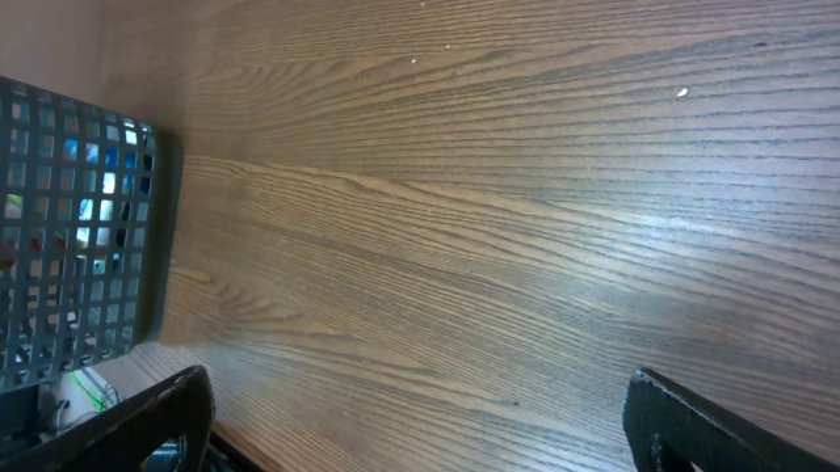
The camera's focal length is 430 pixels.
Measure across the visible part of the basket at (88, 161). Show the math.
Actual size ≈ 36.1 cm
Opposite edges: (90, 104), (90, 365)
Size in pixels = 365 - 104 = 261 px
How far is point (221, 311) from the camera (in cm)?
57.3
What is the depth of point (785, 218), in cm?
25.1
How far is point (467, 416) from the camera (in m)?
0.364
